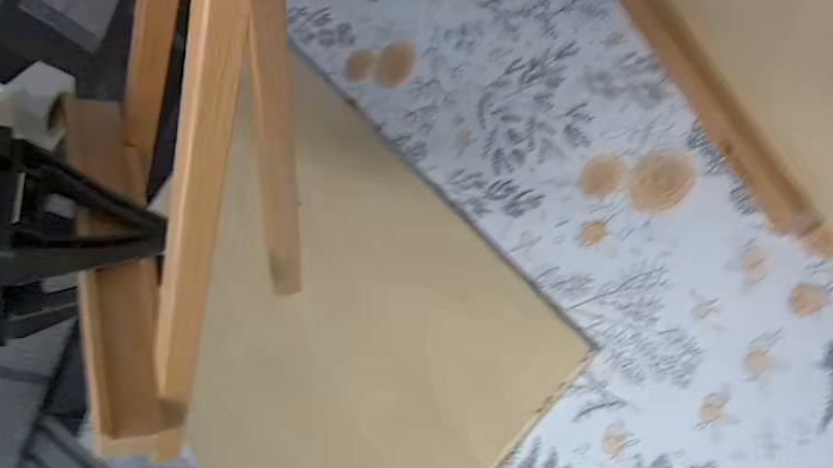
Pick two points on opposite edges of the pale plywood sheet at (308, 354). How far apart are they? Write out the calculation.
Physical size ≈ 28.8 cm
Opposite edges: (200, 463), (454, 211)
Size in the image = √((454 − 200)² + (463 − 211)²) = 358 px
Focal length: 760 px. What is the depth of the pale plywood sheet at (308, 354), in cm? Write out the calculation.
Distance = focal length × physical size ÷ size in the image = 760 × 28.8 ÷ 358 = 61.1 cm
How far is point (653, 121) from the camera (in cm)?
50.4
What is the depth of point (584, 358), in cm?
48.7
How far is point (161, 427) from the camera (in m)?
0.328
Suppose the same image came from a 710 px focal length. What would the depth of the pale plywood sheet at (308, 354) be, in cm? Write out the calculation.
Distance = focal length × physical size ÷ size in the image = 710 × 28.8 ÷ 358 = 57.1 cm
